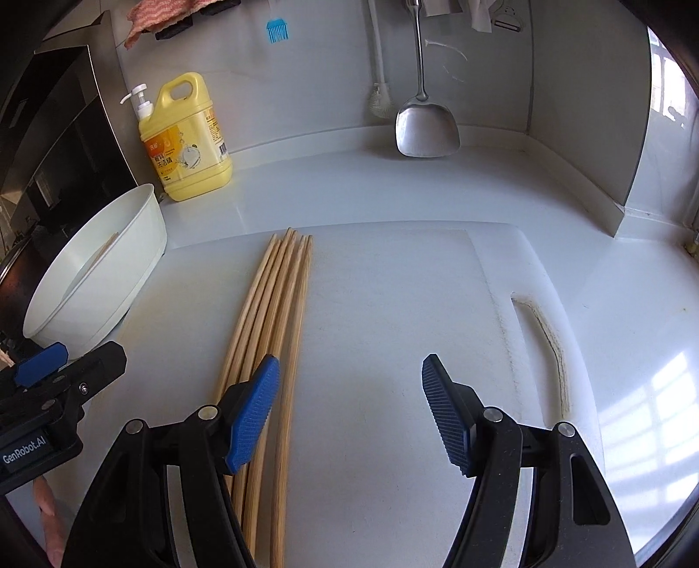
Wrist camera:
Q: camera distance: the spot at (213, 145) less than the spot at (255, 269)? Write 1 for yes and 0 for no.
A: 0
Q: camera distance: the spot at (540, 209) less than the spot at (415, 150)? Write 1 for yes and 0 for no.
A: 1
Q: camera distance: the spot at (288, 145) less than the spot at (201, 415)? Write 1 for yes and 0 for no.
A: 0
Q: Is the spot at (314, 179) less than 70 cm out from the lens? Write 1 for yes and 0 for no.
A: 1
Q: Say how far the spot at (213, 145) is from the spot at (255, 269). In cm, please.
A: 28.6
